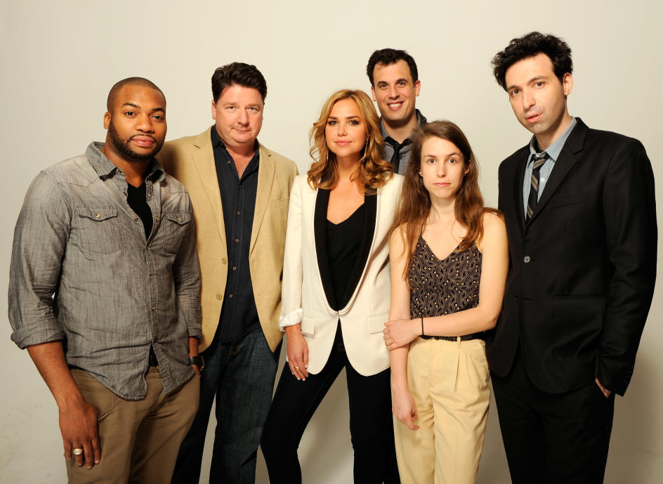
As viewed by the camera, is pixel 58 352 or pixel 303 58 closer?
pixel 58 352

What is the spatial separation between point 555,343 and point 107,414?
172cm

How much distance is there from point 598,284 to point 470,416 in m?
0.71

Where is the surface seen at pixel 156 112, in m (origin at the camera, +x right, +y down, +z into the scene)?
(-0.70, -0.52, 2.20)

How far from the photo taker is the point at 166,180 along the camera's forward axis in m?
2.35

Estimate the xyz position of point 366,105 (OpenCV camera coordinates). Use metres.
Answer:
(0.16, -0.64, 2.58)

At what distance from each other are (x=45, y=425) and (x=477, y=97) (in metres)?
4.16

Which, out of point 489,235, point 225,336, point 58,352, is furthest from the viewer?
point 225,336

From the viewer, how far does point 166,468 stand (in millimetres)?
2370

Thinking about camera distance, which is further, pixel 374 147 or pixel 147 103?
pixel 374 147

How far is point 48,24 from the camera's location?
445 centimetres

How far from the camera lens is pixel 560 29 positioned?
156 inches

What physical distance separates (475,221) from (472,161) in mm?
296

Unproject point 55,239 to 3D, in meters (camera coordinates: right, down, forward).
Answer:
(-0.99, -0.01, 1.95)

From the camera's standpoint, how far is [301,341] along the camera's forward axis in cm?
256

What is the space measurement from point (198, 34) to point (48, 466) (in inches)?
132

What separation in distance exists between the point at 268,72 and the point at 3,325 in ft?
10.4

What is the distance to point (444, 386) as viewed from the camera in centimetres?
223

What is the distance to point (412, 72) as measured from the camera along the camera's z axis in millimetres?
3302

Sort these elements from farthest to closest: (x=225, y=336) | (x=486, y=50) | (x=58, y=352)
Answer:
(x=486, y=50) → (x=225, y=336) → (x=58, y=352)

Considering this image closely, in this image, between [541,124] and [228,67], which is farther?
[228,67]

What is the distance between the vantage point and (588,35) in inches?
155

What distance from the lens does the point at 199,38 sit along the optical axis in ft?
14.2
